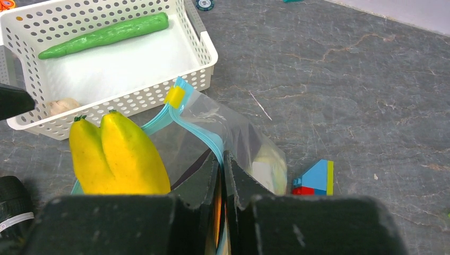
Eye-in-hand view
[request] Would at least one of these be false in the camera view: 'the green cucumber is left of the gripper', 'the gripper is right of the green cucumber'?
[reply] no
[request] If the items were numbered upward starting from the bottom of the picture, which of the green cucumber or the blue block @ (314, 176) gets the larger number?
[reply] the green cucumber
[request] Which side edge of the image is the blue block @ (314, 176) not nearer to than the green cucumber, left or right?
[reply] left
